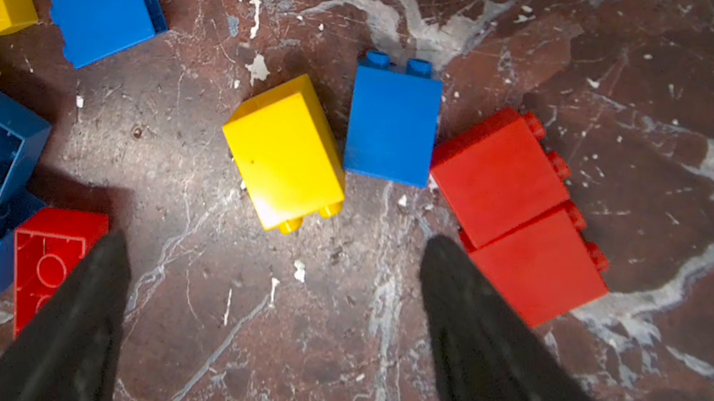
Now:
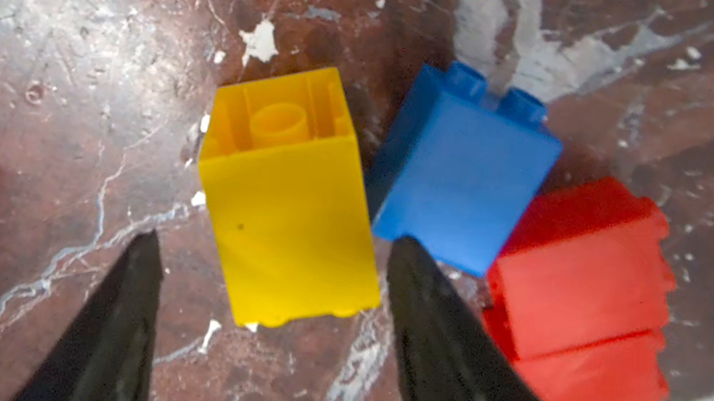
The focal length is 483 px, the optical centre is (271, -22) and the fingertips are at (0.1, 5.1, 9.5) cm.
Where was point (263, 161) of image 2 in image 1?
[254, 118]
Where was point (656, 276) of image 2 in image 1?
[546, 160]
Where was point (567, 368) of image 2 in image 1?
[512, 248]
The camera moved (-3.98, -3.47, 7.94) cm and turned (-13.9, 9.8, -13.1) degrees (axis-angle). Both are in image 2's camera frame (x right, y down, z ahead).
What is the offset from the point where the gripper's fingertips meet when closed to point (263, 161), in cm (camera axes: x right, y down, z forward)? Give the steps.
Match in image 1: (254, 118)
Lens distortion: small
With the camera's turn undone = (254, 118) rotated by (13.9, -9.8, 13.1) degrees = (155, -17)
Shift in y = -17 − 161 = -178 px
Pixels from centre = -17 − (-22) = 5 px
Depth = (focal length × move down − pixels from centre × move ahead) / shift = (483 × (-3.47) − 5 × 7.94) / (-178) = (-1676.01 − 39.7) / (-178) = -1715.71 / (-178) = 9.6 cm
Right of the camera ≈ -0.2 cm
Down from the camera ≈ 3.4 cm
Offset = (right, down, depth) − fingertips = (-0.2, 3.4, 9.6) − (0.1, 5.1, 9.5) = (-0.3, -1.7, 0.1) cm
Between the fingers? maybe
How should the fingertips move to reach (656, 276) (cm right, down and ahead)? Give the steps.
Match in image 1: (546, 160)
Lens distortion: small
With the camera's turn undone = (546, 160) rotated by (13.9, -9.8, 13.1) degrees = (403, 68)
Shift in x = 403 − 656 = -253 px
Pixels from centre = 403 − 271 = 132 px
Depth = (focal length × move right − pixels from centre × move ahead) / shift = (483 × (-3.98) − 132 × 7.94) / (-253) = (-1922.34 − 1048.08) / (-253) = -2970.42 / (-253) = 11.7 cm
Right of the camera ≈ 9.4 cm
Down from the camera ≈ 6.8 cm
Offset = (right, down, depth) − fingertips = (9.4, 6.8, 11.7) − (0.1, 5.1, 9.5) = (9.3, 1.7, 2.2) cm
Between the fingers? no
